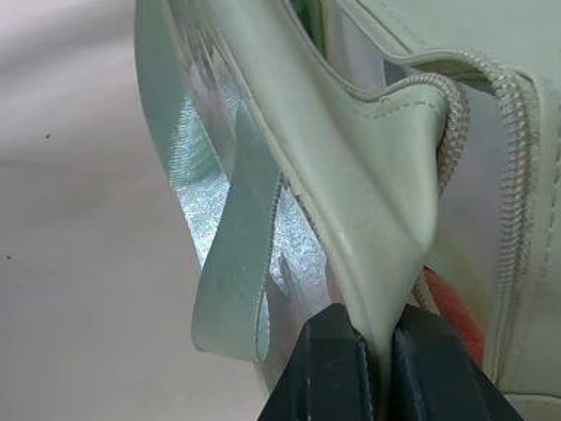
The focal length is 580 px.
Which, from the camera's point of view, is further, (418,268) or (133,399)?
(133,399)

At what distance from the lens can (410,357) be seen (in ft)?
0.240

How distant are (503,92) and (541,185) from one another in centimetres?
1.5

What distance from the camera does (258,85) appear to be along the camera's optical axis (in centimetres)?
10.9

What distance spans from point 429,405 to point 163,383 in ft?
0.609

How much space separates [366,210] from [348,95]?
0.027 m

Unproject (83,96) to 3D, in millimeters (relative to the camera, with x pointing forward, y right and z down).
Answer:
(377, -125, -72)

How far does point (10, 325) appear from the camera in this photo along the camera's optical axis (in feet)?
0.861

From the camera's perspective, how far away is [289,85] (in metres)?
0.105

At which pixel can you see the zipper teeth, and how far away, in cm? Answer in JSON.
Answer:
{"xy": [515, 187], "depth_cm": 8.4}

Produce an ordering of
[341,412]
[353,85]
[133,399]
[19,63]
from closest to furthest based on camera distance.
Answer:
[341,412], [353,85], [133,399], [19,63]

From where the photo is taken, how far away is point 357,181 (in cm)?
9.2

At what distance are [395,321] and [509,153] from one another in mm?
29

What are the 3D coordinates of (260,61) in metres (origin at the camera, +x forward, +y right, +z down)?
(0.111, -0.004, -0.028)

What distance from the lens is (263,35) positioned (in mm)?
114

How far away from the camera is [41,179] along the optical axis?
0.328m

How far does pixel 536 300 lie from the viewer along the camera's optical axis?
0.092 metres

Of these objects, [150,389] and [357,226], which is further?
[150,389]
